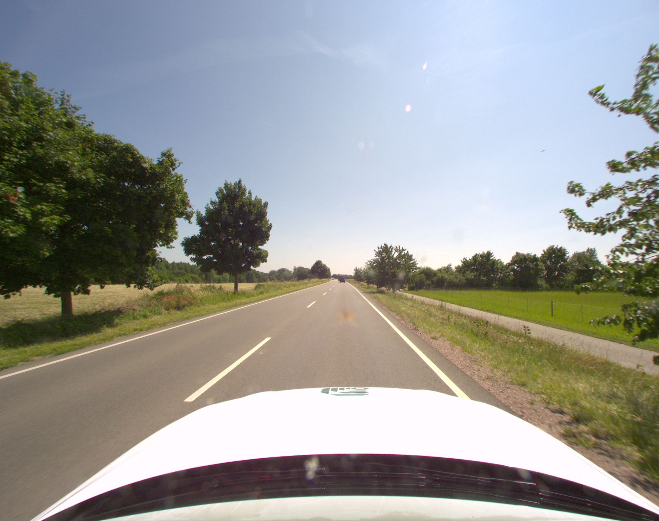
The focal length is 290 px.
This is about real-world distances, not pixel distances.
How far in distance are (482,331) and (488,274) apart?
171 feet

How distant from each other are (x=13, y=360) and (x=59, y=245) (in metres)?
4.59

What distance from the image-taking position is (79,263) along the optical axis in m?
8.51

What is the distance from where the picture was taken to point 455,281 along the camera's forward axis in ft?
173

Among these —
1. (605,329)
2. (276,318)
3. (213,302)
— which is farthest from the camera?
(213,302)

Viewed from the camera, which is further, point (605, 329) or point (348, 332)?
point (605, 329)

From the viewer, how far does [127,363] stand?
5430mm

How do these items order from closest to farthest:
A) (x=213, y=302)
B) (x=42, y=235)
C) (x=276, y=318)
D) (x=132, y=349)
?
(x=132, y=349) → (x=42, y=235) → (x=276, y=318) → (x=213, y=302)

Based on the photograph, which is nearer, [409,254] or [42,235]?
[42,235]

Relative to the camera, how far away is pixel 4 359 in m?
5.86

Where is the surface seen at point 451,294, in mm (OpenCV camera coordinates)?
(18009, 5037, 42113)

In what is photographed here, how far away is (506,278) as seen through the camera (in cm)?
5454

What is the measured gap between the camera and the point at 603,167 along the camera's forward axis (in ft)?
9.64

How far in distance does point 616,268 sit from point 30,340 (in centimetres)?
1212

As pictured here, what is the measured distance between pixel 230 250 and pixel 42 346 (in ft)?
52.1

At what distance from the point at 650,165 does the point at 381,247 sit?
29.7 metres

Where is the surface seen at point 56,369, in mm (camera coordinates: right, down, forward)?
(-4836, 1910, 5268)

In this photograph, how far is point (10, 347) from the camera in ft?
22.8

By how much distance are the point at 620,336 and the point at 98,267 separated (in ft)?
64.3

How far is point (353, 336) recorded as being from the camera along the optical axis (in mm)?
7525

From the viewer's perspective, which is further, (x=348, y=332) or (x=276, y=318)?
(x=276, y=318)

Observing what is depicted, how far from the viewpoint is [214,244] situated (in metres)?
26.4

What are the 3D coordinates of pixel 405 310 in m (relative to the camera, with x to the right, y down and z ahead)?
(3.74, 2.44, 14.01)
